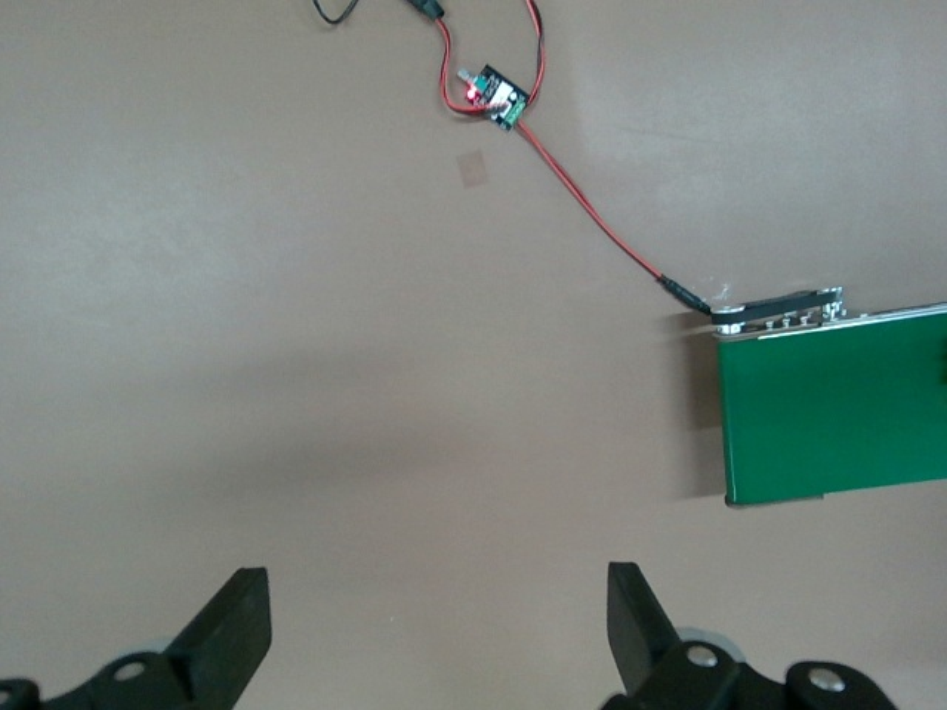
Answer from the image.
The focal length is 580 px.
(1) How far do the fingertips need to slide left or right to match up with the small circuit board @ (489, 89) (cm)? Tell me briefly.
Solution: Probably 1.9 cm right.
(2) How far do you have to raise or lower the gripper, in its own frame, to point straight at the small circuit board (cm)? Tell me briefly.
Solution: Offset is 26.9 cm up.
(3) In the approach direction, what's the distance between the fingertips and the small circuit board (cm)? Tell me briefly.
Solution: It's 35.8 cm.
